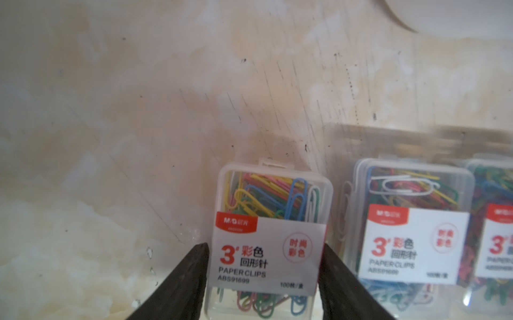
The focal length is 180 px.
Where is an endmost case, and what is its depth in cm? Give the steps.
Position in the image: (270, 222)
Edge pixels: (212, 237), (322, 249)
Size in pixels = √((322 - 212)² + (249 - 237)²) = 111 px
True size ≈ 4.6 cm
Depth = focal length · true size / size in pixels = 180 · 4.6 / 111 = 7.5 cm
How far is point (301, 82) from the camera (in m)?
0.092
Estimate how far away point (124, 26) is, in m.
0.088
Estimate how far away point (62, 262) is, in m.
0.100
